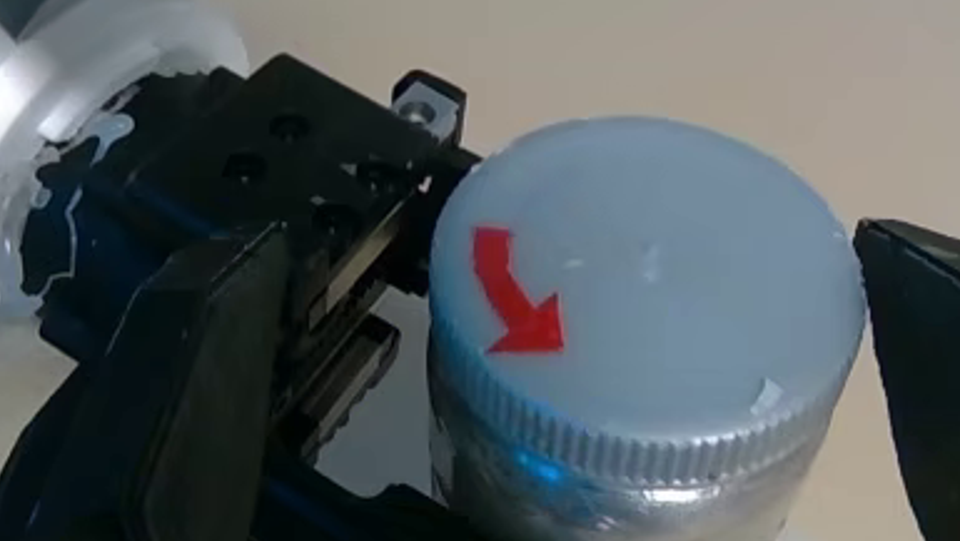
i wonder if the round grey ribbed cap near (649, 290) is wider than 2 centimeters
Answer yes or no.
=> Yes
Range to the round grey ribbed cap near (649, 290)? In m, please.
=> 0.112
